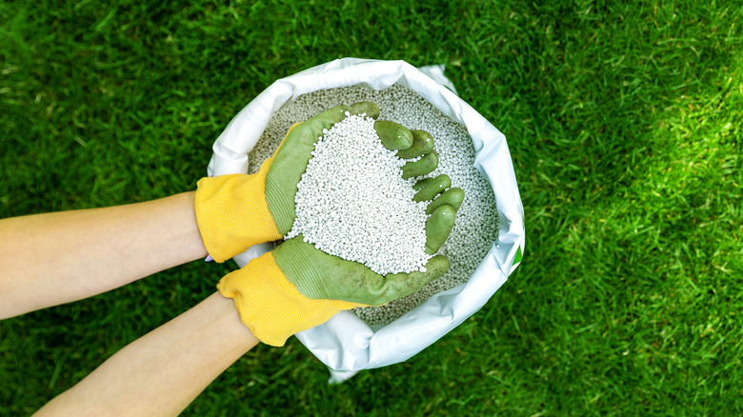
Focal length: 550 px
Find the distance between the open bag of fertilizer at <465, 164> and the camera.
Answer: 23.5 inches
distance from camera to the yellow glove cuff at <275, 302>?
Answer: 19.7 inches
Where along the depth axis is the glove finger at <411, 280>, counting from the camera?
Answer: 20.4 inches
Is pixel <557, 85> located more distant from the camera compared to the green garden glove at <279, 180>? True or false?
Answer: true
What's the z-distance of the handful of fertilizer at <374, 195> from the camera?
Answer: 21.0 inches
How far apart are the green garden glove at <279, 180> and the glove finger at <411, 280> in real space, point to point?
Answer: 6.1 inches
